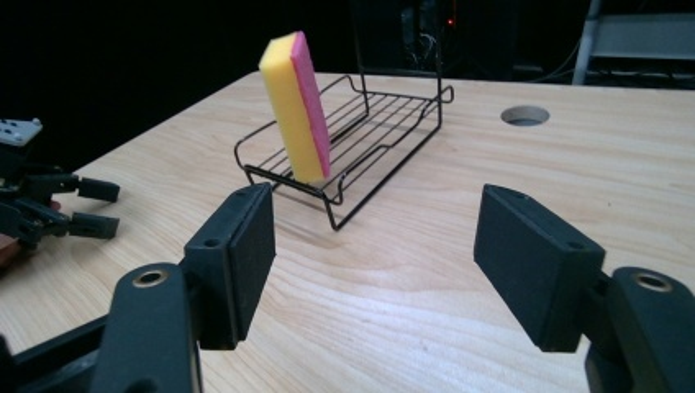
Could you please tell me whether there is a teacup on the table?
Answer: No, there isn't.
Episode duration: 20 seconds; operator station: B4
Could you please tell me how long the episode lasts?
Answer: 20 seconds
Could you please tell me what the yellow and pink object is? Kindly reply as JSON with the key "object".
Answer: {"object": "sponge"}
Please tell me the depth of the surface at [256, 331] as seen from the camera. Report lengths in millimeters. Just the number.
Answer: 248
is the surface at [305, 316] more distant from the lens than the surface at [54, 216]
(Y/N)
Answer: N
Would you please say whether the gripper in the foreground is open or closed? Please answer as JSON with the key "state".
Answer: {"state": "open"}
